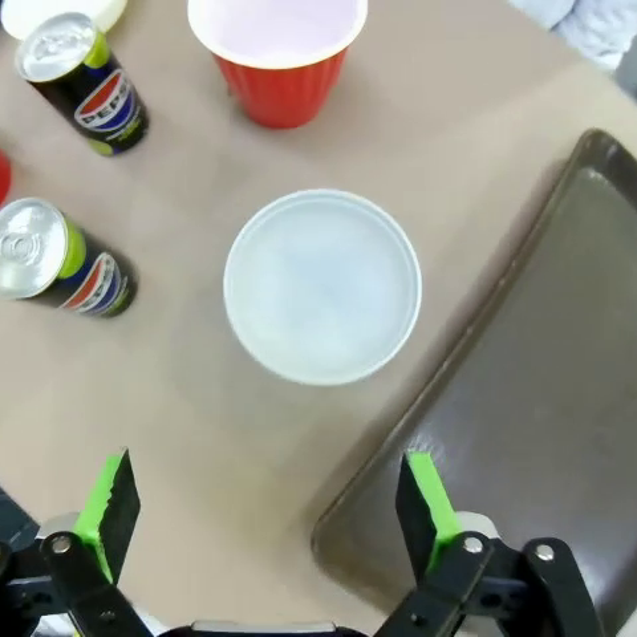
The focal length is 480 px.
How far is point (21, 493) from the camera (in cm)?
32.7
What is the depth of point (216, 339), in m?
0.320
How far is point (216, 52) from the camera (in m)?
0.221
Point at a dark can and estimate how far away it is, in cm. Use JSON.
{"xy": [67, 60], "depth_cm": 22.2}
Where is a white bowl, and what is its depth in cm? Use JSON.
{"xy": [321, 284], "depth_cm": 31.3}
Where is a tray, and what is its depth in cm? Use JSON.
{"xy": [544, 417], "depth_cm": 29.4}
